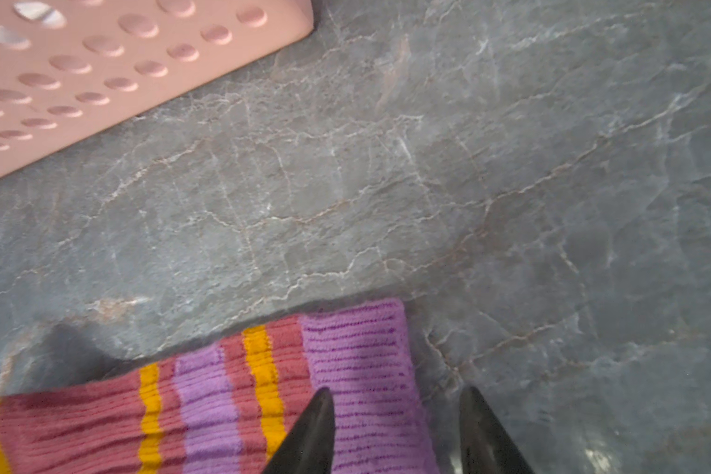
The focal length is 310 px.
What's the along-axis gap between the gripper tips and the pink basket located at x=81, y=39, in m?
Around 0.048 m to go.
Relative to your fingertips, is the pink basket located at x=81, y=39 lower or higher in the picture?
The pink basket located at x=81, y=39 is higher in the picture.
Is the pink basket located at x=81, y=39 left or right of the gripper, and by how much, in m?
Estimate: 0.098 m to the left.
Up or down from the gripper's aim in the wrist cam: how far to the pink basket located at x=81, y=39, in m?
That's 0.093 m up, gripper frame.
